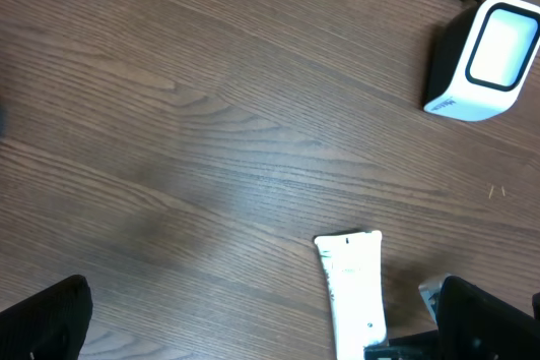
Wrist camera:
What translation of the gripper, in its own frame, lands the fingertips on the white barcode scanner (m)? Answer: Go 0.254 m to the right, 0.046 m up and 0.318 m forward.
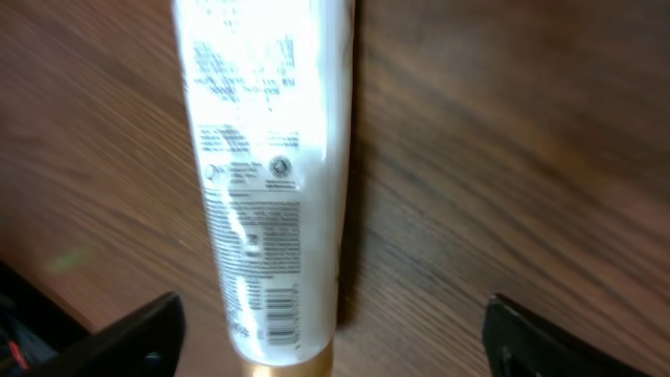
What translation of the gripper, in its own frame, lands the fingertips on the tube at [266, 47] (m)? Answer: Go 0.021 m to the left, 0.067 m up and 0.045 m forward.
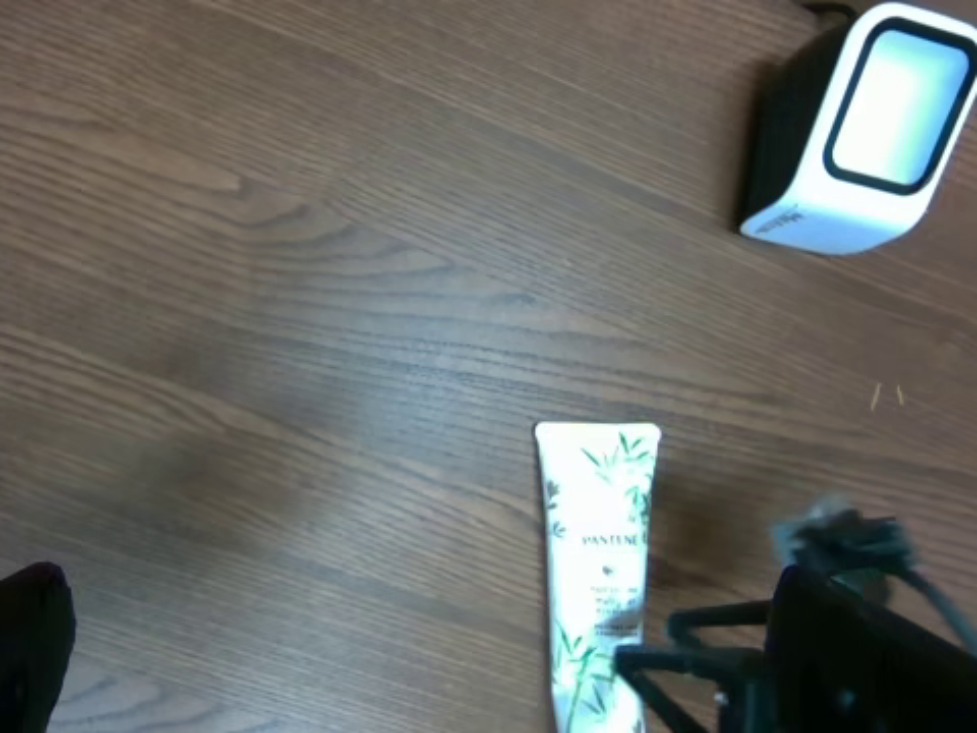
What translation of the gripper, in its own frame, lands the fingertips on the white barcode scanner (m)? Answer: Go 0.251 m to the right, 0.045 m up and 0.317 m forward.
